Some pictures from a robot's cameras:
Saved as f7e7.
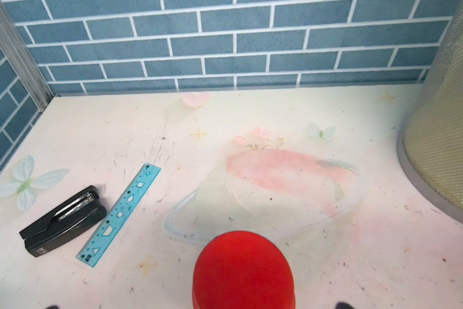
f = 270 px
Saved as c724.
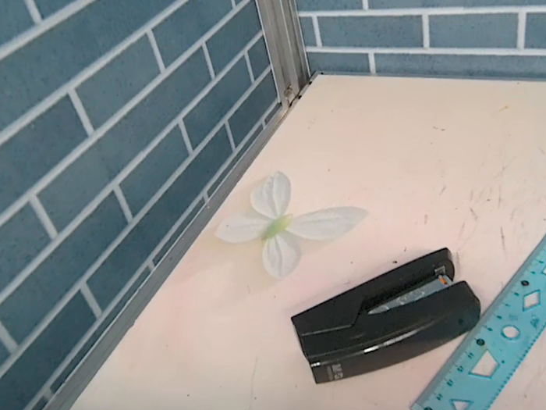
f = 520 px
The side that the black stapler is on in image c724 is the right.
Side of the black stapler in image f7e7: left.
